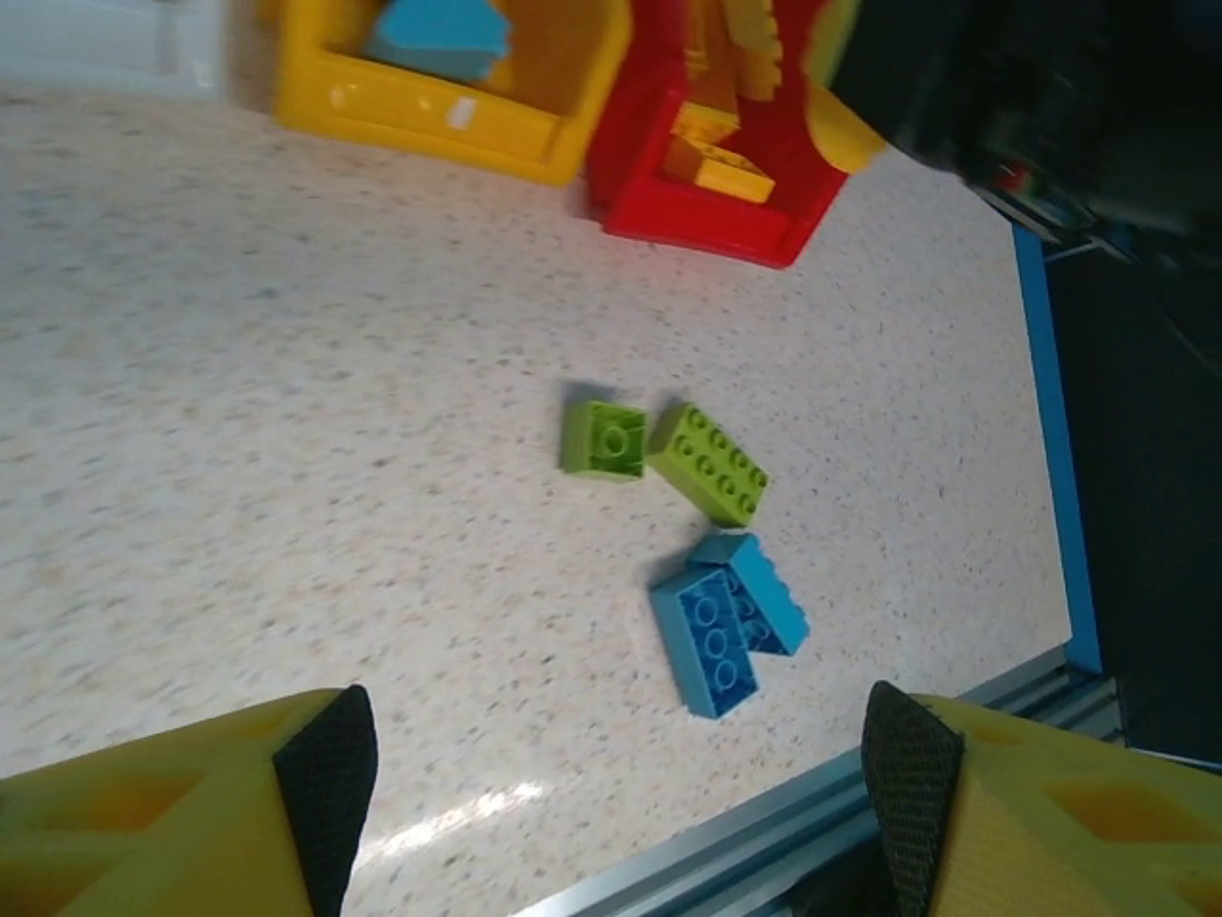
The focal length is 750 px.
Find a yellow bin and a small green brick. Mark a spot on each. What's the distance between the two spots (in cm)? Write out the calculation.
Yellow bin: pixel (524, 123), depth ~ 29.4 cm
Small green brick: pixel (694, 453), depth ~ 35.4 cm
Difference across the image ~ 15.0 cm
Depth difference = 35.4 - 29.4 = 6.0 cm
Total distance = sqrt(difference across the image**2 + depth difference**2) = sqrt(15.0**2 + 6.0**2) = 16.2 cm
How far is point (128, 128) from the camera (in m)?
0.252
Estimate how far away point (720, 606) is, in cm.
36.0
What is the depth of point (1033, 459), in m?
0.589
